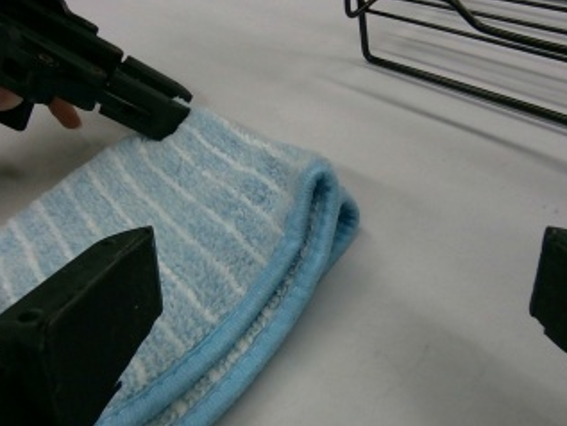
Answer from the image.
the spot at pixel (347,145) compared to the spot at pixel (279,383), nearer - The spot at pixel (279,383)
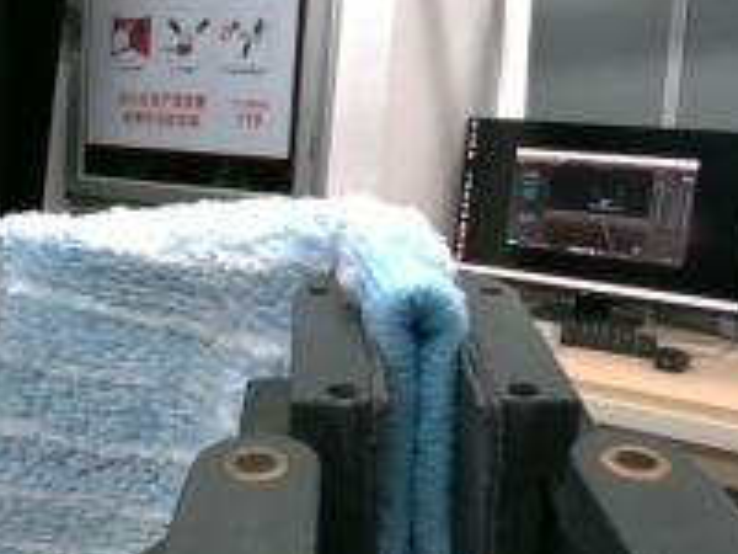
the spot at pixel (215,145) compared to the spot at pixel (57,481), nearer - The spot at pixel (57,481)
